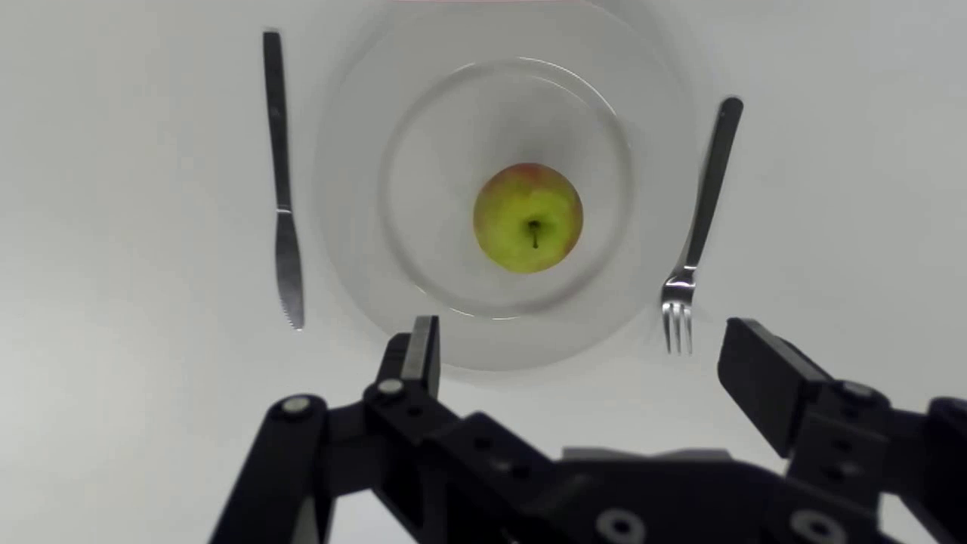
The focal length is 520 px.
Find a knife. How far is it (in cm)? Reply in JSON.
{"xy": [278, 143], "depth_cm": 34.6}
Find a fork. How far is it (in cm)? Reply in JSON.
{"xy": [712, 181], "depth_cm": 37.5}
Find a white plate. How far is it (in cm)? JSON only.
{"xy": [446, 174], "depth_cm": 35.7}
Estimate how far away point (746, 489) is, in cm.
8.1
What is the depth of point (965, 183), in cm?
39.2
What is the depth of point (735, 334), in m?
0.15
